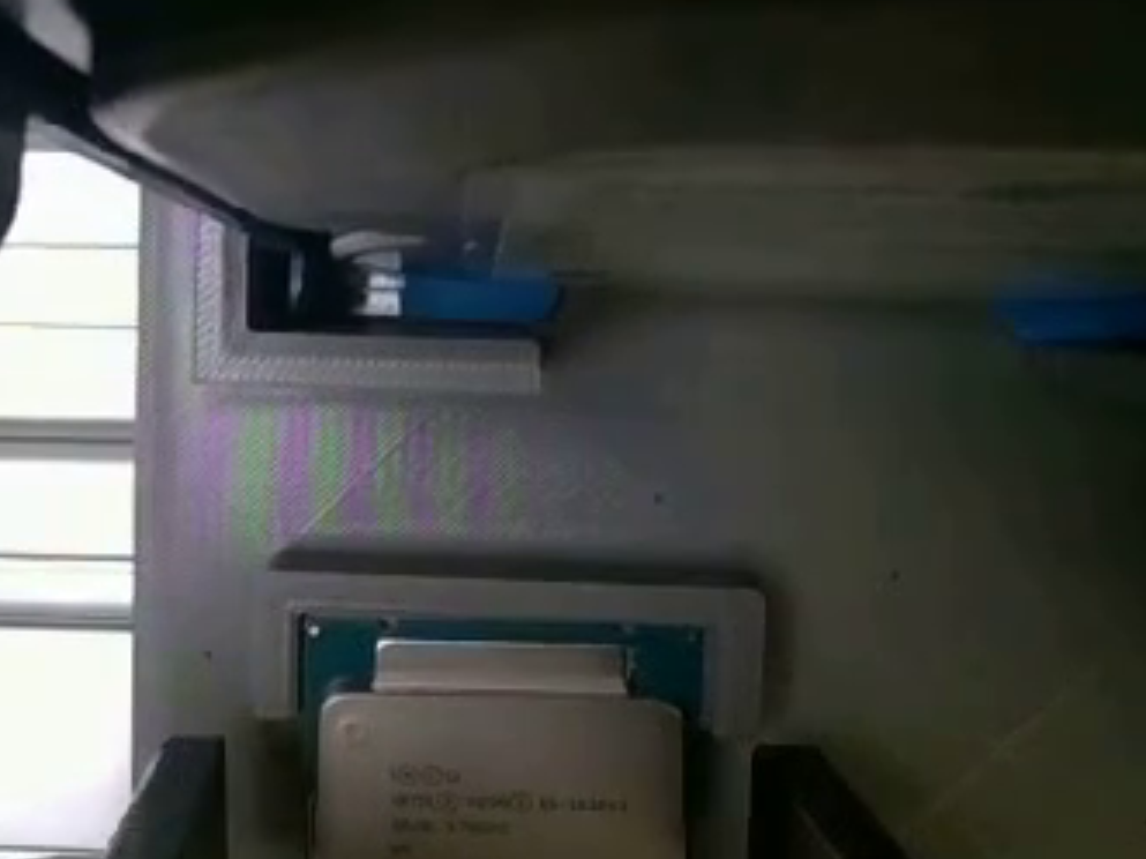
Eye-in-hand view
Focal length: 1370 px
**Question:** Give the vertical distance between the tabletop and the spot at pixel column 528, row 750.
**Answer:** 1.7cm

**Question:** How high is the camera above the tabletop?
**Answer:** 16.8cm

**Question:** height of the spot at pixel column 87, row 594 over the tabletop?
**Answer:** 0.0cm

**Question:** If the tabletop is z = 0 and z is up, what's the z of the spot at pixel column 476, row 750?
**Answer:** 1.7cm

